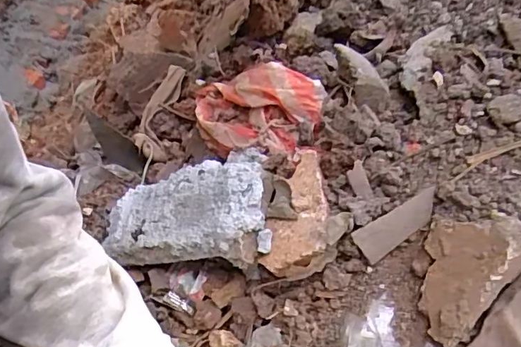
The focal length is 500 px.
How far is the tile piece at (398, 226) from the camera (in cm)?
35.0
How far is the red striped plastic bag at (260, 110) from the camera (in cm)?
46.4
